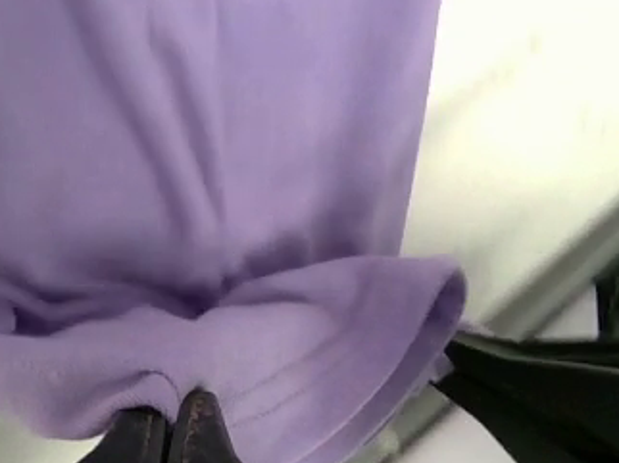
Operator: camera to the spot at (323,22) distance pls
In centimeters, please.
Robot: Approximately 23.7 centimeters
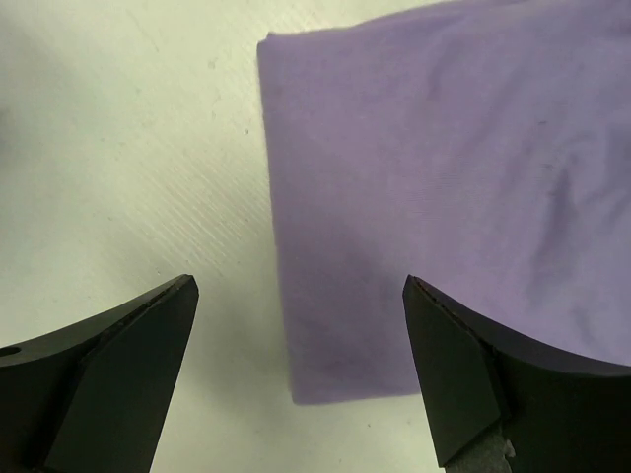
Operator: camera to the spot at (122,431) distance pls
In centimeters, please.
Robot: Approximately 9.4 centimeters
